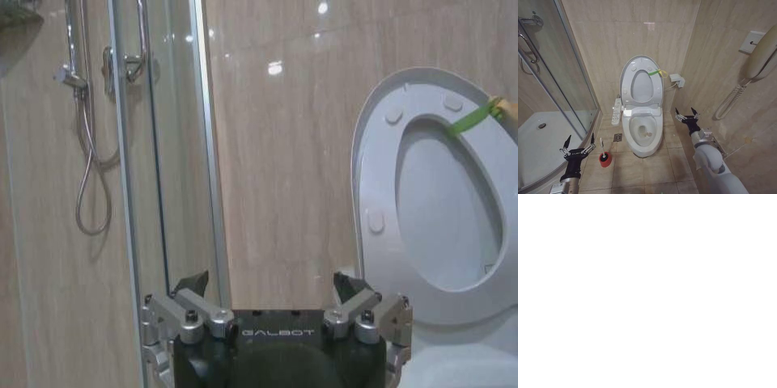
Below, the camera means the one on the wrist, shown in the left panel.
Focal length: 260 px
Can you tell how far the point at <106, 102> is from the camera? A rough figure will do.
41 inches
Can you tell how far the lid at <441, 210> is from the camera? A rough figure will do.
24 inches
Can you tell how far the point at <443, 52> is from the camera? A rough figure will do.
34 inches
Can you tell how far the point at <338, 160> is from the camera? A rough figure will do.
36 inches
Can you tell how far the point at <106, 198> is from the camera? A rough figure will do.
41 inches
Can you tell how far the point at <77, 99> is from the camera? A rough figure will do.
40 inches
